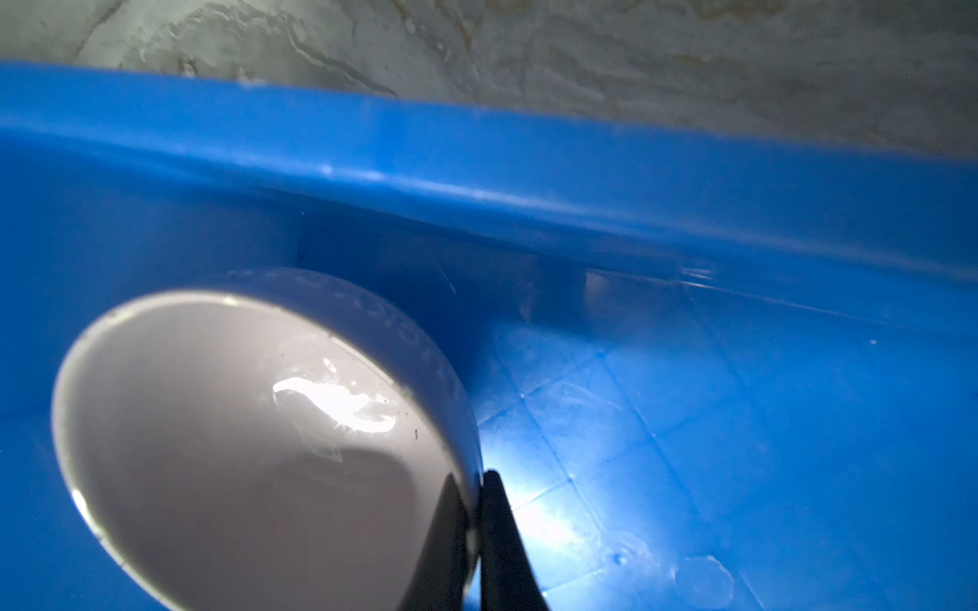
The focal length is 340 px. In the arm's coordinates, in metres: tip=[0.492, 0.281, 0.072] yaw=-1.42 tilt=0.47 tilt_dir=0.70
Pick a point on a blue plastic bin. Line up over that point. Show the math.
Blue plastic bin: at (698, 310)
Spot straight below the gripper: (499, 417)
Gap right in the picture ≈ 0.071 m
Gap up in the picture ≈ 0.044 m
Picture right, in the arm's axes = (cos(yaw), sin(yaw)) = (cos(-1.42), sin(-1.42)) = (0.150, -0.989)
Picture up, in the arm's axes = (-sin(yaw), cos(yaw)) = (0.989, 0.150)
Move = gap right · picture right + gap up · picture up = 0.071 · (0.150, -0.989) + 0.044 · (0.989, 0.150) = (0.054, -0.064) m
New position = tip + move = (0.492, 0.281) + (0.054, -0.064) = (0.546, 0.217) m
Length of the move = √(0.054² + (-0.064)²) = 0.084 m
Lined up before the move (within 0.02 m)? 0.084 ≥ 0.02, so no
